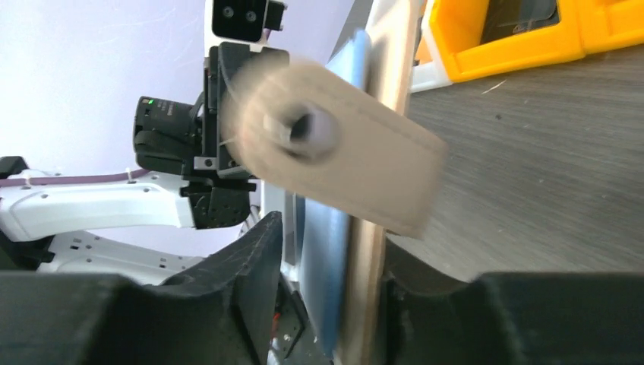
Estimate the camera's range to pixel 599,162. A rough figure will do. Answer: 24 cm.
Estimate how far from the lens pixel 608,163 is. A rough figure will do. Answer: 23 cm.
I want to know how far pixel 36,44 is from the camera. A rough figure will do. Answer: 56 cm.
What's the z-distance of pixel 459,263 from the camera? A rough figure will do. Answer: 31 cm.
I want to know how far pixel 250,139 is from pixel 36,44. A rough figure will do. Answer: 73 cm.
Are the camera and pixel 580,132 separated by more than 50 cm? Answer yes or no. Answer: No.
